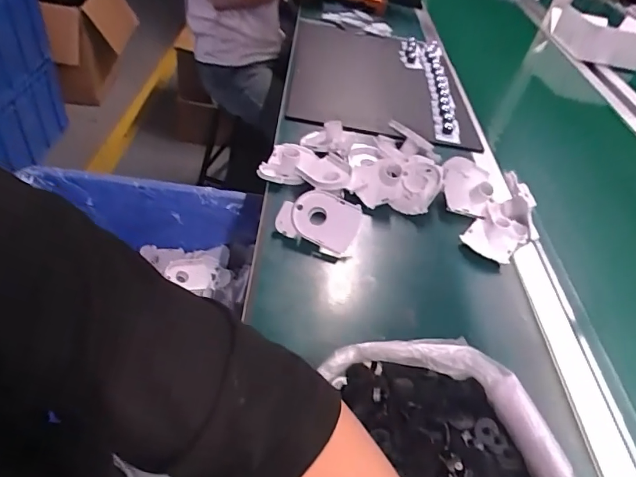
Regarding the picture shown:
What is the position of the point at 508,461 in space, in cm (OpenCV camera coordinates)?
(15.1, 17.8, 33.3)

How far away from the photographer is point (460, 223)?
615mm

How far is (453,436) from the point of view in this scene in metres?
0.343

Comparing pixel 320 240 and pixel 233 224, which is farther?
pixel 233 224

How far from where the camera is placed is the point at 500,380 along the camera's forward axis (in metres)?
0.337

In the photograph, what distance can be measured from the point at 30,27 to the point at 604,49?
1.671 metres

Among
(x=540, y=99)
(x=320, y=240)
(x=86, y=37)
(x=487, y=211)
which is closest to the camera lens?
(x=320, y=240)

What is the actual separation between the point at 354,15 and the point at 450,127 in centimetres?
50.2

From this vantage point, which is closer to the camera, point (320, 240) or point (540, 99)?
point (320, 240)

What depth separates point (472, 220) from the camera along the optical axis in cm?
61.8

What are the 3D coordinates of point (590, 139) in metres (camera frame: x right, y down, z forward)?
(0.786, -0.280, 1.285)

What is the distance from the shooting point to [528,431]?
1.051ft

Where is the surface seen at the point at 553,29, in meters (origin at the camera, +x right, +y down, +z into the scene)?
(0.659, -0.581, 1.273)

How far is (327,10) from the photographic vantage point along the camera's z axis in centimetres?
113.4

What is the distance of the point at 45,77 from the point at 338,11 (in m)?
0.994

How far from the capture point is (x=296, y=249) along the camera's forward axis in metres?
0.545

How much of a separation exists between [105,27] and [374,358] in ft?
5.765

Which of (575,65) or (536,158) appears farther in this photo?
(536,158)

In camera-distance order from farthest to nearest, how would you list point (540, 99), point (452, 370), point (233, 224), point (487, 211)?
point (540, 99), point (233, 224), point (487, 211), point (452, 370)

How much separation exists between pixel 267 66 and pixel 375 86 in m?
0.322

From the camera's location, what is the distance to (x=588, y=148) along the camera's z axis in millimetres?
1305

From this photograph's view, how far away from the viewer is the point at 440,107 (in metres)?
0.859

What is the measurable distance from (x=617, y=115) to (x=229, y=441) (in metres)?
1.368
